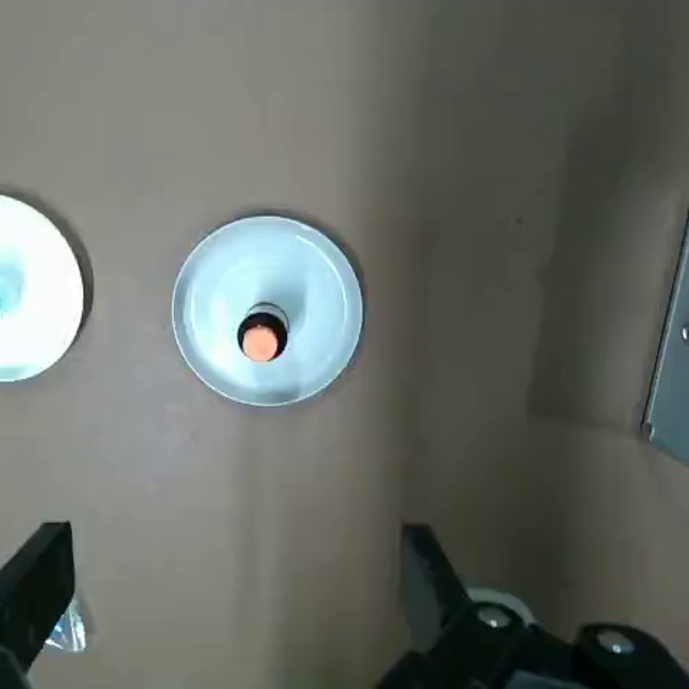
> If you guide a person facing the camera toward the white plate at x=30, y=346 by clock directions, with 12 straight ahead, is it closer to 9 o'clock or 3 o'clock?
3 o'clock.
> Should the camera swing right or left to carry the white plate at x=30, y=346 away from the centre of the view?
Right.
